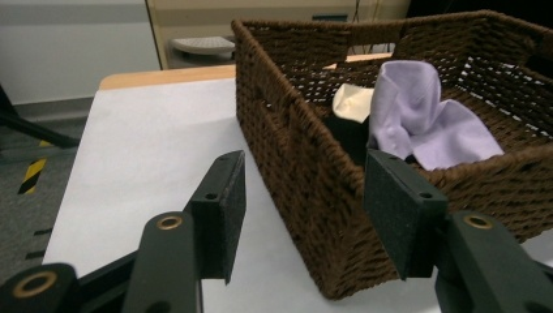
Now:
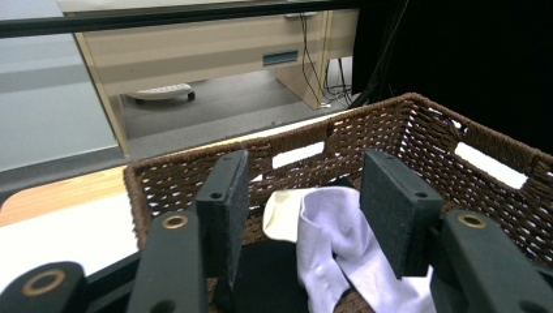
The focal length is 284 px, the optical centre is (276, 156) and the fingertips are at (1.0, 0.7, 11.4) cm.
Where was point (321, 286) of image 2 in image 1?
[390, 144]
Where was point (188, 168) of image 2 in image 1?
[279, 37]
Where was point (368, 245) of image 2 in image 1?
[433, 124]
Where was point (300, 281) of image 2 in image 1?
[372, 136]
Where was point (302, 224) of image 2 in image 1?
[381, 82]
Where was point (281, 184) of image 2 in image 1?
[351, 76]
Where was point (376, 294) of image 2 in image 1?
[436, 165]
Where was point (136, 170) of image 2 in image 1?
[244, 24]
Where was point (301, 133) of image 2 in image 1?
[378, 27]
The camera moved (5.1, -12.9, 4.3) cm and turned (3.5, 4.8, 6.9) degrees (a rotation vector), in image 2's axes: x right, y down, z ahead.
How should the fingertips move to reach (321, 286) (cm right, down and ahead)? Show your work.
Same point in image 1: (390, 144)
Lens distortion: small
Corrected for the turn = (390, 144) rotated by (-3.5, -4.8, -6.9) degrees = (362, 150)
Shift in y = 150 - 286 = -136 px
Pixels from centre = 150 - 156 = -6 px
Depth = (focal length × move down - pixels from centre × move ahead) / shift = (284 × (-12.9) - (-6) × 4.3) / (-136) = (-3663.6 - (-25.8)) / (-136) = -3637.8 / (-136) = 26.7 cm
Right of the camera = (x - centre x) × depth / focal length = (321 - 276) × 26.7 / 284 = 4.2 cm
Down from the camera = (y - centre y) × depth / focal length = (286 - 156) × 26.7 / 284 = 12.2 cm
From the fingertips = (right, down, depth) - fingertips = (4.2, 12.2, 26.7) - (1.0, 0.7, 11.4) = (3.2, 11.5, 15.3) cm
Between the fingers? no
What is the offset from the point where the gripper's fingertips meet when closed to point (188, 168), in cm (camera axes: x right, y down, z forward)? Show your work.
Same point in image 1: (279, 37)
Lens distortion: small
Corrected for the turn = (279, 37) rotated by (-3.5, -4.8, -6.9) degrees = (242, 58)
Shift in y = 58 - 168 = -110 px
Pixels from centre = 58 - 156 = -98 px
Depth = (focal length × move down - pixels from centre × move ahead) / shift = (284 × (-12.9) - (-98) × 4.3) / (-110) = (-3663.6 - (-421.4)) / (-110) = -3242.2 / (-110) = 29.5 cm
Right of the camera = (x - centre x) × depth / focal length = (188 - 276) × 29.5 / 284 = -9.1 cm
Down from the camera = (y - centre y) × depth / focal length = (168 - 156) × 29.5 / 284 = 1.2 cm
From the fingertips = (right, down, depth) - fingertips = (-9.1, 1.2, 29.5) - (1.0, 0.7, 11.4) = (-10.1, 0.5, 18.1) cm
Between the fingers? no
